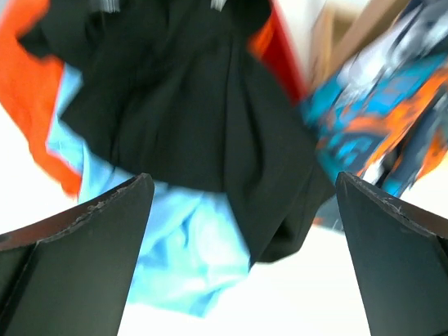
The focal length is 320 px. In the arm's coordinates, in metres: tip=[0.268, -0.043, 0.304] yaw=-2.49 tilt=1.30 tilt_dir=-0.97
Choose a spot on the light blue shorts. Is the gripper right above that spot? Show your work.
Light blue shorts: at (188, 263)
Spot straight below the gripper: (210, 234)
Error right in the image ≈ -0.020 m
Error up in the image ≈ -0.028 m
Image right, in the arm's axes = (cos(yaw), sin(yaw)) = (cos(-2.49), sin(-2.49)) = (-0.795, -0.606)
Image up, in the arm's axes = (-sin(yaw), cos(yaw)) = (0.606, -0.795)
Move = error right * image right + error up * image up = -0.020 * (-0.795, -0.606) + (-0.028) * (0.606, -0.795) = (-0.001, 0.034) m
New position = tip + move = (0.268, -0.043) + (-0.001, 0.034) = (0.267, -0.009) m
Length of the move = sqrt((-0.001)^2 + 0.034^2) = 0.034 m
Lined up (within 0.02 m)? 0.034 >= 0.02, so no
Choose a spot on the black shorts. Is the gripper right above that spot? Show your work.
Black shorts: at (180, 100)
Spot straight below the gripper: (210, 234)
Error right in the image ≈ -0.040 m
Error up in the image ≈ 0.125 m
Image right, in the arm's axes = (cos(yaw), sin(yaw)) = (cos(-2.49), sin(-2.49)) = (-0.795, -0.606)
Image up, in the arm's axes = (-sin(yaw), cos(yaw)) = (0.606, -0.795)
Move = error right * image right + error up * image up = -0.040 * (-0.795, -0.606) + 0.125 * (0.606, -0.795) = (0.108, -0.075) m
New position = tip + move = (0.268, -0.043) + (0.108, -0.075) = (0.376, -0.118) m
Length of the move = sqrt(0.108^2 + (-0.075)^2) = 0.131 m
Lined up (within 0.02 m)? 0.131 >= 0.02, so no
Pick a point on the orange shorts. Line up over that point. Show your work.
Orange shorts: at (15, 83)
Spot straight below the gripper: (210, 234)
Error right in the image ≈ -0.256 m
Error up in the image ≈ 0.192 m
Image right, in the arm's axes = (cos(yaw), sin(yaw)) = (cos(-2.49), sin(-2.49)) = (-0.795, -0.606)
Image up, in the arm's axes = (-sin(yaw), cos(yaw)) = (0.606, -0.795)
Move = error right * image right + error up * image up = -0.256 * (-0.795, -0.606) + 0.192 * (0.606, -0.795) = (0.320, 0.002) m
New position = tip + move = (0.268, -0.043) + (0.320, 0.002) = (0.588, -0.041) m
Length of the move = sqrt(0.320^2 + 0.002^2) = 0.320 m
Lined up before the move (within 0.02 m)? 0.320 >= 0.02, so no
